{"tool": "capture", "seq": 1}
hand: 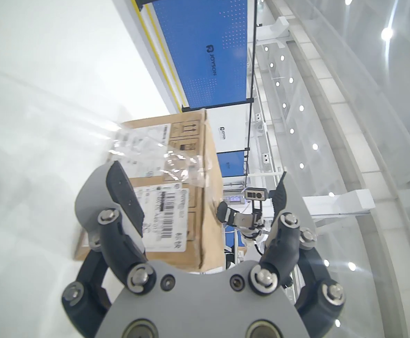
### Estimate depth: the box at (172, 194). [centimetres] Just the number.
21

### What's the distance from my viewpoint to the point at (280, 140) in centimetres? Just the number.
689

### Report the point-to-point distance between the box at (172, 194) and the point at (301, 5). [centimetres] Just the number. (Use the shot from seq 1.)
886

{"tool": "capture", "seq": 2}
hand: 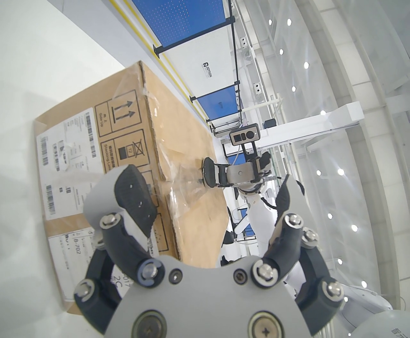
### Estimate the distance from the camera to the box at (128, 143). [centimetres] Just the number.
13

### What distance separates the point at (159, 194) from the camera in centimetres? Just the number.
13

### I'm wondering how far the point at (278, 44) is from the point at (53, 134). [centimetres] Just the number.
783

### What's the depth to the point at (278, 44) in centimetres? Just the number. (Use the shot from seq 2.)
563

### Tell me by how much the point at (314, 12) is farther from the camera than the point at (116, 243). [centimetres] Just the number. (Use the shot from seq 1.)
516

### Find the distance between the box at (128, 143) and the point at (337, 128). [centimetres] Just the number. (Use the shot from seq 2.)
541

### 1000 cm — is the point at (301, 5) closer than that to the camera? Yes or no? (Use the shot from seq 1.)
yes

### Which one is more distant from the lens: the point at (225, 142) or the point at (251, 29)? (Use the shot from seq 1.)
point at (225, 142)

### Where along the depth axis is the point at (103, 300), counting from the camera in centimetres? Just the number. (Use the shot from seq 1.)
7

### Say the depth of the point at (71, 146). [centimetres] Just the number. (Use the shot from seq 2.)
15

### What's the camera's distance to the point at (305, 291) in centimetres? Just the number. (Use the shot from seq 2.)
6

